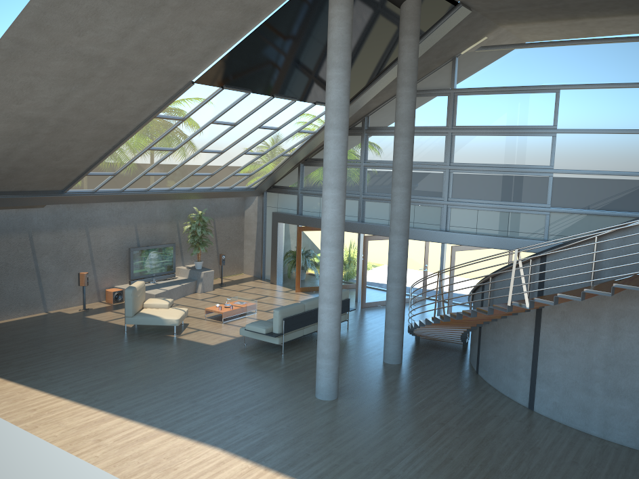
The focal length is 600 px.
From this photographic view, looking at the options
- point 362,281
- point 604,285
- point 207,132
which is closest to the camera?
point 604,285

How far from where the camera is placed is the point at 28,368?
10875mm

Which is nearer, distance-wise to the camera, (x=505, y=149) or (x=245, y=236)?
(x=505, y=149)

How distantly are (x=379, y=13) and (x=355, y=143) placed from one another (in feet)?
19.0

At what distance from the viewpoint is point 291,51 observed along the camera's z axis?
11.1 m

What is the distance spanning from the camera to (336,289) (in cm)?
963

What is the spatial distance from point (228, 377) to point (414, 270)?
7776 millimetres

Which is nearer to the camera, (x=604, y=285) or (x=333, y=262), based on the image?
(x=604, y=285)

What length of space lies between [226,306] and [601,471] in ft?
30.3

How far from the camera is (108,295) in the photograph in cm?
1582

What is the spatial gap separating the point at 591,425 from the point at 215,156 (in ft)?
33.2

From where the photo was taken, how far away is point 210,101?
39.0ft

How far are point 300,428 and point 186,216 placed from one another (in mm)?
10704

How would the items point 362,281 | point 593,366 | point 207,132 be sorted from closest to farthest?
point 593,366 → point 207,132 → point 362,281

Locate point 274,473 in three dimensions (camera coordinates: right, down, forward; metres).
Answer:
(-0.56, 2.93, 7.48)

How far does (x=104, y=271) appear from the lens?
630 inches

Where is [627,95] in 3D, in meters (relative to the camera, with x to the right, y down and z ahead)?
(6.56, -3.07, 12.77)

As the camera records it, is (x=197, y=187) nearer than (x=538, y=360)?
No

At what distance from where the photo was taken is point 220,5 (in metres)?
9.03

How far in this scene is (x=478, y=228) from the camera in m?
14.6

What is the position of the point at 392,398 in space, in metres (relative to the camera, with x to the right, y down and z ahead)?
(1.22, 2.66, 10.04)

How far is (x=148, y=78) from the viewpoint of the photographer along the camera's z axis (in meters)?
10.3

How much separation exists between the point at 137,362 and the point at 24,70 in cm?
550
